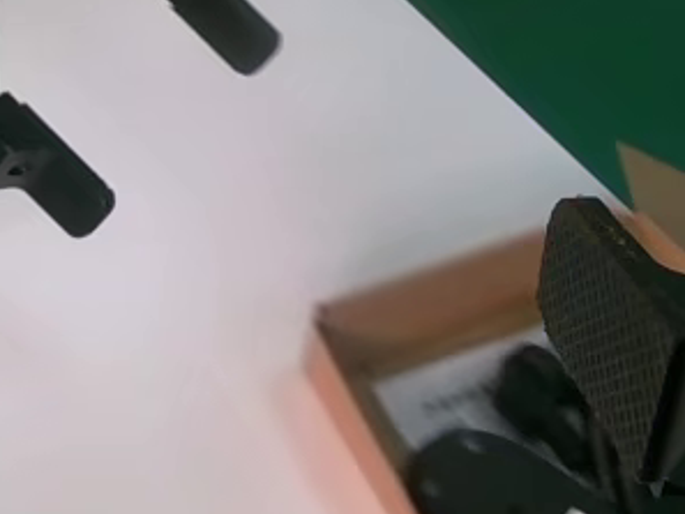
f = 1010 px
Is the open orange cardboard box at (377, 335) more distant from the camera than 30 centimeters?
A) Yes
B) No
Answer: A) Yes
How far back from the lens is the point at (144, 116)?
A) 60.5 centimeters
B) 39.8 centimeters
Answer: A) 60.5 centimeters
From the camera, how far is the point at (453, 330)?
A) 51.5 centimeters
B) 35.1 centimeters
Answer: A) 51.5 centimeters
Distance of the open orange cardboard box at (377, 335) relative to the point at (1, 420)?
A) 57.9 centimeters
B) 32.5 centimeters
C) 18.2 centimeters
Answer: C) 18.2 centimeters
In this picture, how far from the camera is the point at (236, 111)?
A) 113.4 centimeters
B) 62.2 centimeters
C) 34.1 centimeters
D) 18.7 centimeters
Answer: B) 62.2 centimeters
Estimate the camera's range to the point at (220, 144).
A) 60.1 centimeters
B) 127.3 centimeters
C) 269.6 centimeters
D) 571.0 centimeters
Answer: A) 60.1 centimeters
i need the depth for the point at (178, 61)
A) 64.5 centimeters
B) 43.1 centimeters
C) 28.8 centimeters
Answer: A) 64.5 centimeters
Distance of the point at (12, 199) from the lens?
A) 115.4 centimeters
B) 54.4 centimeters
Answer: B) 54.4 centimeters
